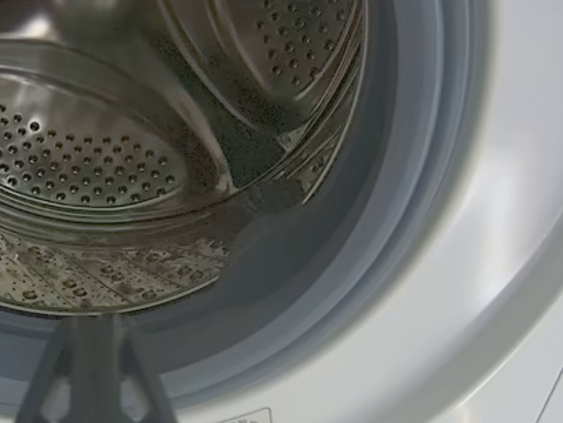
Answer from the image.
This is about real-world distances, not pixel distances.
[INFO] spatial distance the point at (88, 87) to the point at (43, 110): 5.5 cm
[INFO] the point at (289, 369) compared to the point at (165, 174), nearer: the point at (289, 369)
[INFO] the point at (15, 379) or the point at (88, 87) farther away: the point at (88, 87)
[INFO] the point at (43, 110) depth estimate: 68.3 cm
[INFO] depth at the point at (522, 105): 32.3 cm
[INFO] the point at (512, 99) depth (from camera): 32.1 cm
